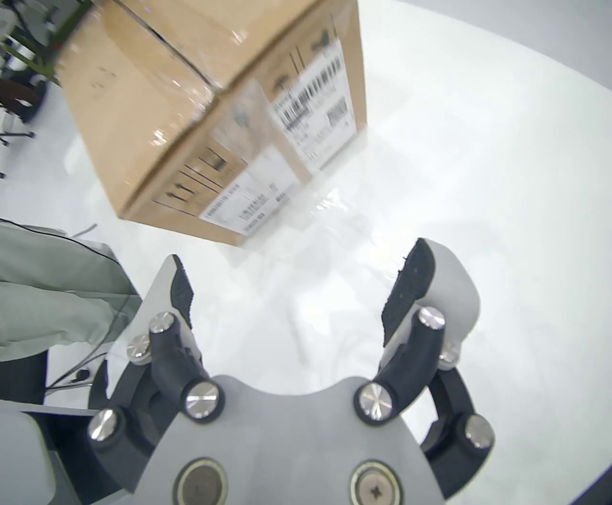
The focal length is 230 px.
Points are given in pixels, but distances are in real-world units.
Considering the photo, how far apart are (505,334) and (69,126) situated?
2567 millimetres

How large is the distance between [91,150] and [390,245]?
0.306 m

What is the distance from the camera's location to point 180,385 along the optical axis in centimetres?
6.1

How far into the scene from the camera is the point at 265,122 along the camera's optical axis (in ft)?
0.619

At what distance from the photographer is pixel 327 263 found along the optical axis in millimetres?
275

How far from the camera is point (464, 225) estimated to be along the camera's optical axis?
23.0 cm

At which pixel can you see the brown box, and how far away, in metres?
(144, 95), 0.175 metres

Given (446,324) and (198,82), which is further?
(198,82)

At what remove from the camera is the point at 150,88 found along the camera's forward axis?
0.569ft

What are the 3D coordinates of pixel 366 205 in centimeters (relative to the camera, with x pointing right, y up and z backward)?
(8.1, 4.4, -26.8)

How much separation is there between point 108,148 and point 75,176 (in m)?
0.467

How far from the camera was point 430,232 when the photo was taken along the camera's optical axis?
0.789ft

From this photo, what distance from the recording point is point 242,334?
29.9 centimetres

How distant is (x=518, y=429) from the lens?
0.187 meters

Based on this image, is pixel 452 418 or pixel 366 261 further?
pixel 366 261

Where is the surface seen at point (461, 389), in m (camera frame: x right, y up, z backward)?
(0.054, -0.048, -0.070)

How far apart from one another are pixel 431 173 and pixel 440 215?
49mm
